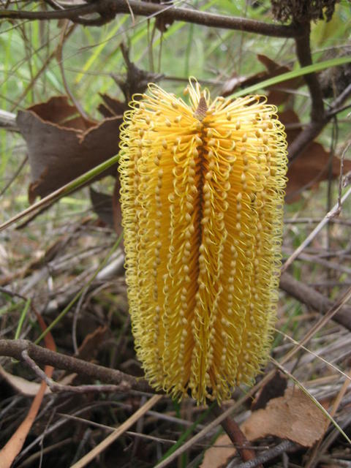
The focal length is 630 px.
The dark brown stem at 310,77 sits 349 millimeters from the camera.
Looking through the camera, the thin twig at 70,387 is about 275 millimeters away.
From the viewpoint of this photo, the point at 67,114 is 376 millimeters away.
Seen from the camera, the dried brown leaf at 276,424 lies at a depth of 307 millimeters.
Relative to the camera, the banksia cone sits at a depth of 288 millimeters.
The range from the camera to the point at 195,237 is 293 millimeters.
